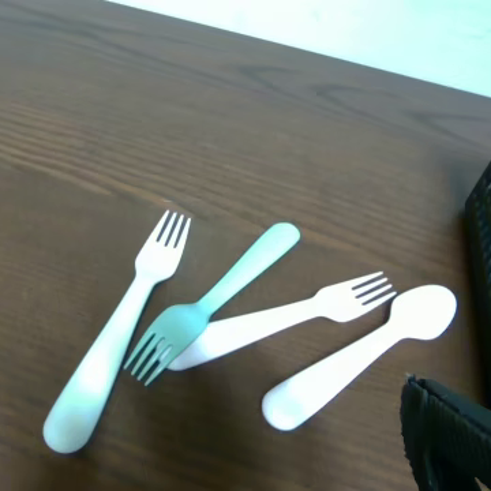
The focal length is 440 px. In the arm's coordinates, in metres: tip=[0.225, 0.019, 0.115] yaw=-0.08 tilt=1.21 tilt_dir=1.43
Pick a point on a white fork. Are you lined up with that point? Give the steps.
White fork: at (74, 415)
Going straight down, the gripper lands: below the picture
Error right in the picture ~ -0.034 m
Error up in the picture ~ 0.044 m
Picture right, in the arm's axes = (cos(yaw), sin(yaw)) = (cos(-0.08), sin(-0.08)) = (0.997, -0.080)
Picture up, in the arm's axes = (-sin(yaw), cos(yaw)) = (0.080, 0.997)
Move = error right * picture right + error up * picture up = -0.034 * (0.997, -0.080) + 0.044 * (0.080, 0.997) = (-0.030, 0.047) m
Goal = tip + move = (0.225, 0.019) + (-0.030, 0.047) = (0.195, 0.066) m
Distance to move = sqrt((-0.030)**2 + 0.047**2) = 0.056 m
Lined up (within 0.02 m)? 0.056 >= 0.02, so no
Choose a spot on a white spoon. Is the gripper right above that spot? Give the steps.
White spoon: at (423, 306)
Going straight down, the gripper lands: below the picture
Error right in the picture ~ 0.175 m
Error up in the picture ~ 0.127 m
Picture right, in the arm's axes = (cos(yaw), sin(yaw)) = (cos(-0.08), sin(-0.08)) = (0.997, -0.080)
Picture up, in the arm's axes = (-sin(yaw), cos(yaw)) = (0.080, 0.997)
Move = error right * picture right + error up * picture up = 0.175 * (0.997, -0.080) + 0.127 * (0.080, 0.997) = (0.185, 0.113) m
Goal = tip + move = (0.225, 0.019) + (0.185, 0.113) = (0.410, 0.132) m
Distance to move = sqrt(0.185**2 + 0.113**2) = 0.217 m
Lined up (within 0.02 m)? 0.217 >= 0.02, so no
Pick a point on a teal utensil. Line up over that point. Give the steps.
Teal utensil: at (175, 329)
Going straight down, the gripper lands: below the picture
Error right in the picture ~ 0.013 m
Error up in the picture ~ 0.093 m
Picture right, in the arm's axes = (cos(yaw), sin(yaw)) = (cos(-0.08), sin(-0.08)) = (0.997, -0.080)
Picture up, in the arm's axes = (-sin(yaw), cos(yaw)) = (0.080, 0.997)
Move = error right * picture right + error up * picture up = 0.013 * (0.997, -0.080) + 0.093 * (0.080, 0.997) = (0.020, 0.092) m
Goal = tip + move = (0.225, 0.019) + (0.020, 0.092) = (0.245, 0.111) m
Distance to move = sqrt(0.020**2 + 0.092**2) = 0.094 m
Already lined up (within 0.02 m)? 0.094 >= 0.02, so no
